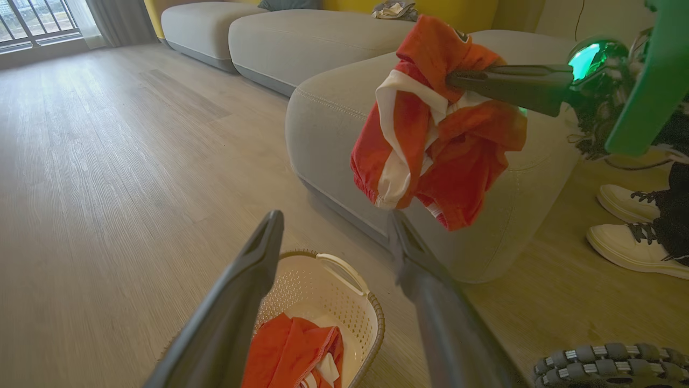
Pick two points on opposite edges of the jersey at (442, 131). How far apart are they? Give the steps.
True size ≈ 12.9 cm
Edges: (375, 96), (508, 165)
Apparent size = √((508 - 375)² + (165 - 96)²) = 150 px
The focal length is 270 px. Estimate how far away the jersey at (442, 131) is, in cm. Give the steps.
Distance = focal length × true size / apparent size = 270 × 12.9 / 150 = 23.2 cm
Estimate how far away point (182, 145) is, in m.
1.058
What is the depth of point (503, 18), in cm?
125.3
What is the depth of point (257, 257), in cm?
8.1
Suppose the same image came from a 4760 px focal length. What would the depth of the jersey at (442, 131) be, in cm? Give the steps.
Distance = focal length × true size / apparent size = 4760 × 12.9 / 150 = 409.4 cm
